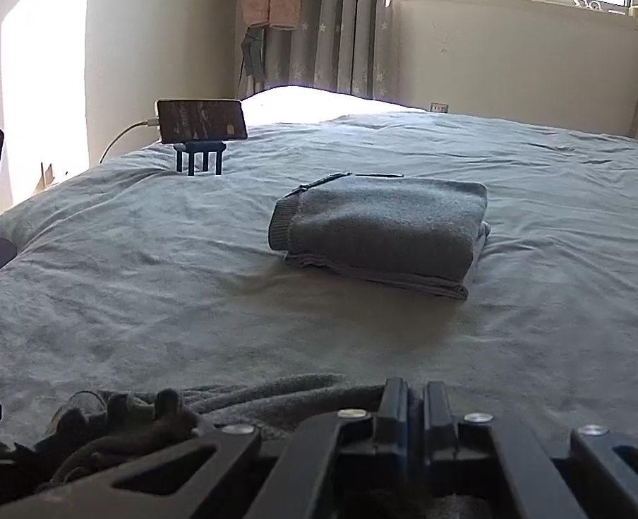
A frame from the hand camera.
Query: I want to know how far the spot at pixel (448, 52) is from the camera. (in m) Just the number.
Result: 2.354
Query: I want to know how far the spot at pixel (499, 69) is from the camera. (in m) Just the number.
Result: 2.318
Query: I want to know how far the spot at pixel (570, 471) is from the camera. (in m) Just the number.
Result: 0.073
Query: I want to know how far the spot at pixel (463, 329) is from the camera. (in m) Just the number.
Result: 0.418
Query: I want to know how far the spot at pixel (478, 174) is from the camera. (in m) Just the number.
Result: 0.868
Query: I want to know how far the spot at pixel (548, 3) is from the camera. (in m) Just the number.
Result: 2.140
